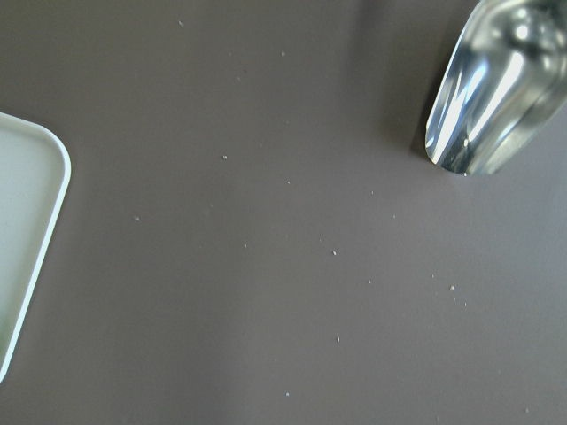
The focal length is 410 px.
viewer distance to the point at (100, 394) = 32.7 centimetres
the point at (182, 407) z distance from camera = 33.1 centimetres
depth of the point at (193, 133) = 33.2 centimetres
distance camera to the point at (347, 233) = 33.9 centimetres
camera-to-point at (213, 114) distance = 33.3 centimetres
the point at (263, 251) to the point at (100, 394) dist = 17.3 centimetres
